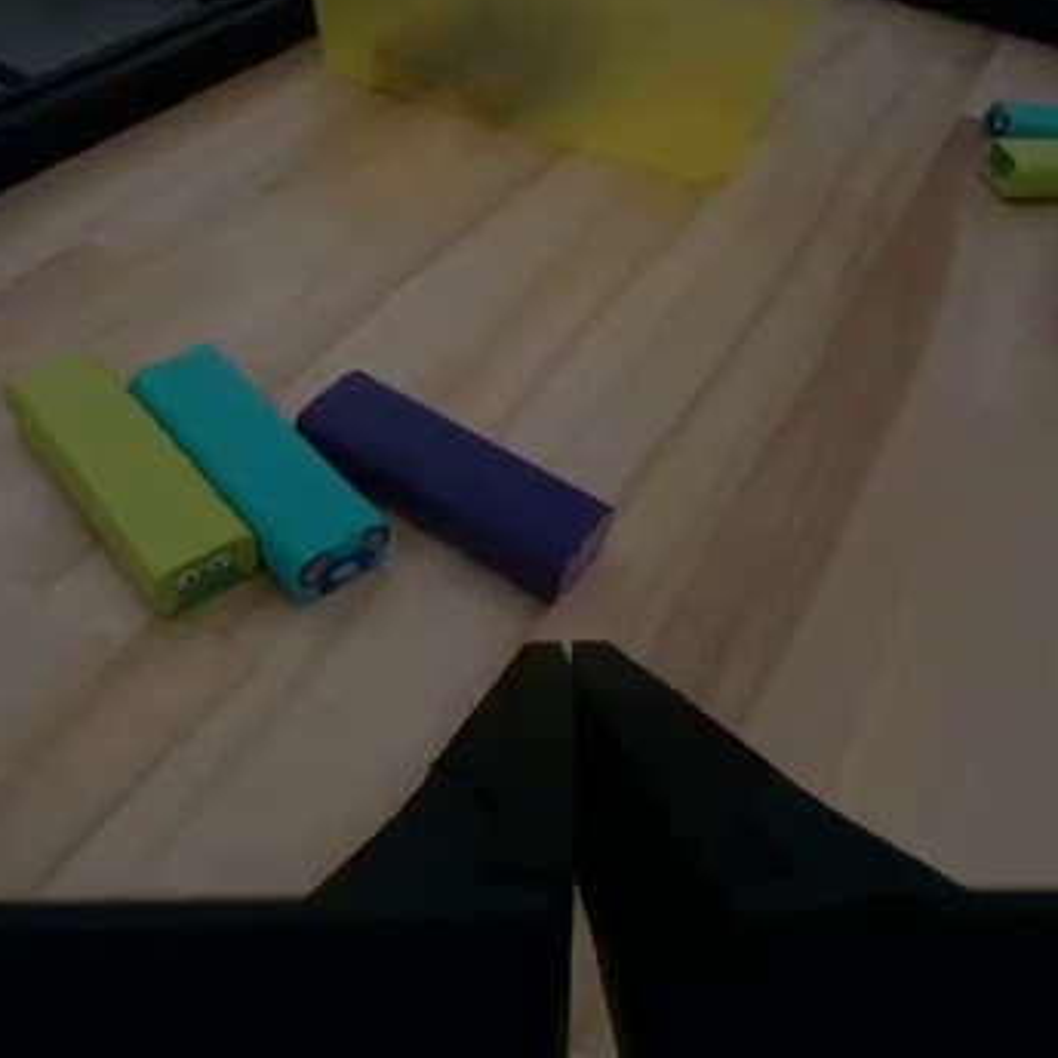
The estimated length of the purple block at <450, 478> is 7.8 centimeters.
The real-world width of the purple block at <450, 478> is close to 2.5 centimeters.
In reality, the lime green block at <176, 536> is 2.5 centimeters wide.
